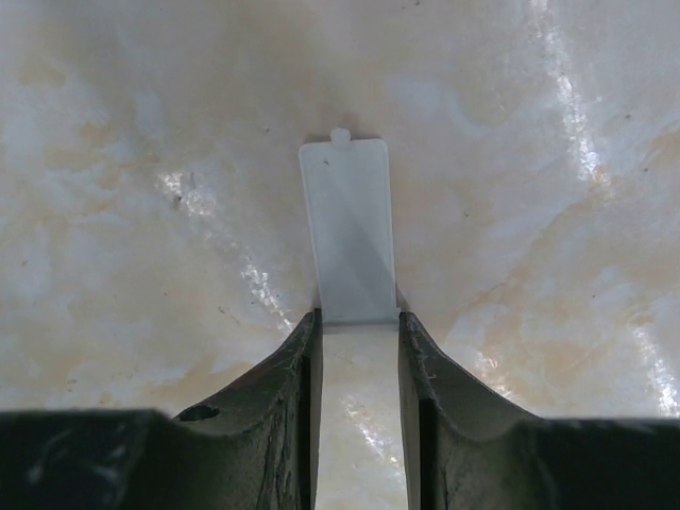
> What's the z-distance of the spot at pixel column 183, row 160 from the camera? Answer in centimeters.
Approximately 13.1 cm.
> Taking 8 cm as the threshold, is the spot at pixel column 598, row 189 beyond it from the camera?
Yes.
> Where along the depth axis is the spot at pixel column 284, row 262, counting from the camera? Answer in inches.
It's about 5.6 in away.
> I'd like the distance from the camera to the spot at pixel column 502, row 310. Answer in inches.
Around 5.7 in.
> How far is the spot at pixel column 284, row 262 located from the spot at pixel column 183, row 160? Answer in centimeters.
Around 4.1 cm.
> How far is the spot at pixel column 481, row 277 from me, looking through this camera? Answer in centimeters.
13.9 cm.
